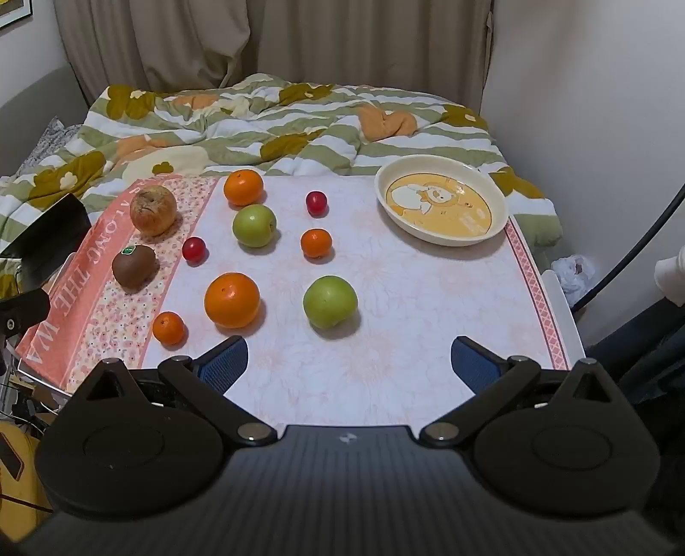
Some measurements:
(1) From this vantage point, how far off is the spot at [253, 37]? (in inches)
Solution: Looks like 44.9 in.
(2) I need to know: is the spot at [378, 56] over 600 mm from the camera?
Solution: Yes.
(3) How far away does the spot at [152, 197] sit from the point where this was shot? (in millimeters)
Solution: Roughly 378 mm.
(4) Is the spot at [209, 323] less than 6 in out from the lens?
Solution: No.
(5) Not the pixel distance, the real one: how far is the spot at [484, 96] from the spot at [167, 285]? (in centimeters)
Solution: About 148.7 cm.
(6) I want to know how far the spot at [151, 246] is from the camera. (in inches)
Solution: 15.4 in.
